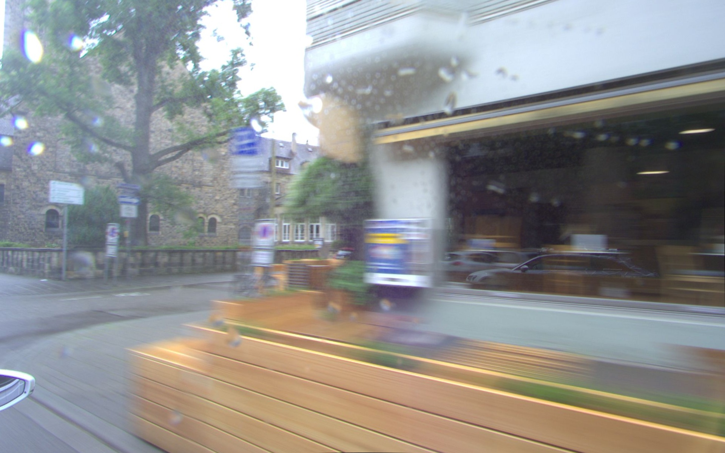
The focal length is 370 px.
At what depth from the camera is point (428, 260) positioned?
5.85 metres

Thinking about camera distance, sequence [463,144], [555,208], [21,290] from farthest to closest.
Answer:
[555,208] > [21,290] > [463,144]

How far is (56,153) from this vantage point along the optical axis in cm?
2866

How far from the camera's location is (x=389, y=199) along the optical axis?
6336 mm

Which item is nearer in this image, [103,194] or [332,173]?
[332,173]

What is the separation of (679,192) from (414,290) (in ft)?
26.8

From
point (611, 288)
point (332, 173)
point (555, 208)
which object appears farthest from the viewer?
point (555, 208)

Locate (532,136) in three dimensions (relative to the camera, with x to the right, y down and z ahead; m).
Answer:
(2.60, -1.43, 5.66)

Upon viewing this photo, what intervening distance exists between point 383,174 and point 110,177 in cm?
3212

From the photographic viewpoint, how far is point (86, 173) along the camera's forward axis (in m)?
29.7

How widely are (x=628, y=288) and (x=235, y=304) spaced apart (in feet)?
29.2

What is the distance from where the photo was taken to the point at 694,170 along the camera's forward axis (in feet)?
30.1

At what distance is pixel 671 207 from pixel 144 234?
22408mm

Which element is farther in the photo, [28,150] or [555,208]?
[28,150]

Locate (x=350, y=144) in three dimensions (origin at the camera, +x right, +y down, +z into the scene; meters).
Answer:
(-0.21, -1.45, 6.30)

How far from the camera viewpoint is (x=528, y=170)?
435 inches

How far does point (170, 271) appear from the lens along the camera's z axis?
17.3 metres

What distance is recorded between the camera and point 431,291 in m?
5.80

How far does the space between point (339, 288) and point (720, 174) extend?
970cm

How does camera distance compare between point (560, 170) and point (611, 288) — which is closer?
point (611, 288)

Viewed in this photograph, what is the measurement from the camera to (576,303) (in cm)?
486

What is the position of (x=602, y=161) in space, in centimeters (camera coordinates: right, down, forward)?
(550, -159, 850)

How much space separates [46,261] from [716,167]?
21679mm
